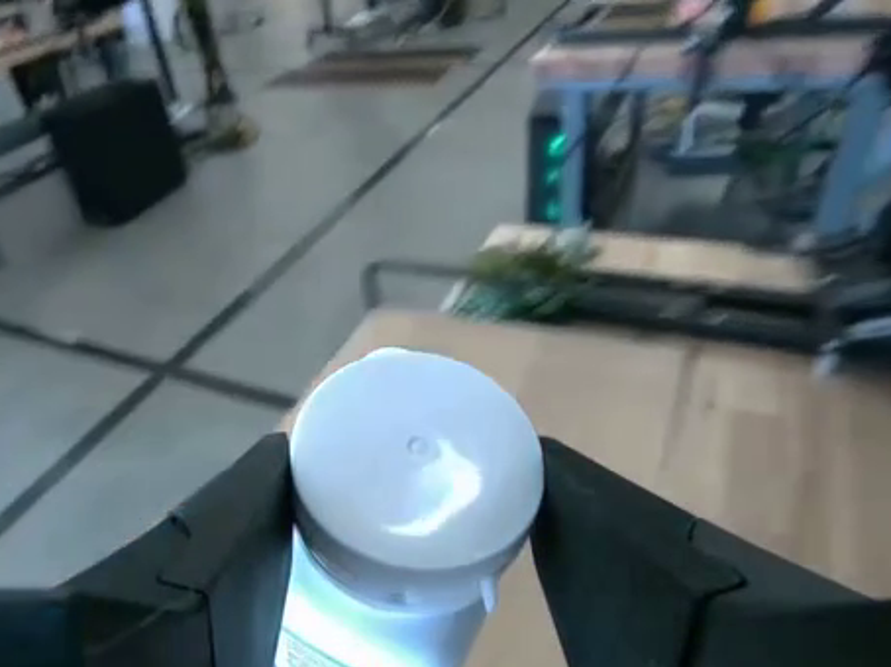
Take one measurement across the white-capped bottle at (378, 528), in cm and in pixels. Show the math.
Actual span ≈ 3.1 cm
Edge pixels: (295, 522), (526, 539)
Span in pixels = √((526 − 295)² + (539 − 522)²) = 232 px
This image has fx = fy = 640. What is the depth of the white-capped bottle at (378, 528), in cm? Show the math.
Depth = focal length × actual span / span in pixels = 640 × 3.1 / 232 = 8.6 cm
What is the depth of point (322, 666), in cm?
10.3
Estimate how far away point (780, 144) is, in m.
2.352
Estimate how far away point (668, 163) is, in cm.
232.8
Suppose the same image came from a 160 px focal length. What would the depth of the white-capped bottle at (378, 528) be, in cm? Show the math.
Depth = focal length × actual span / span in pixels = 160 × 3.1 / 232 = 2.1 cm
